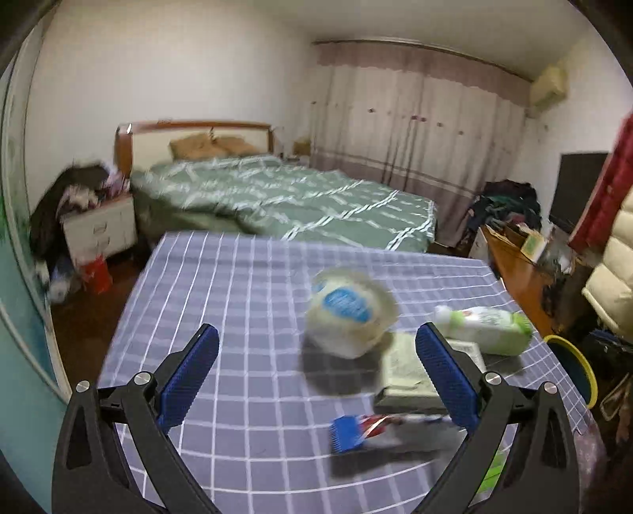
Query: In photo terms, if a rope tied to the white-green bottle at (502, 332) is pulled rightwards, does the white-green bottle at (502, 332) move away from the centre or toward the centre?
Result: Away from the centre
Query: Which half of the photo, left or right, would you crop off to keep the white-green bottle at (502, 332)?
Result: Left
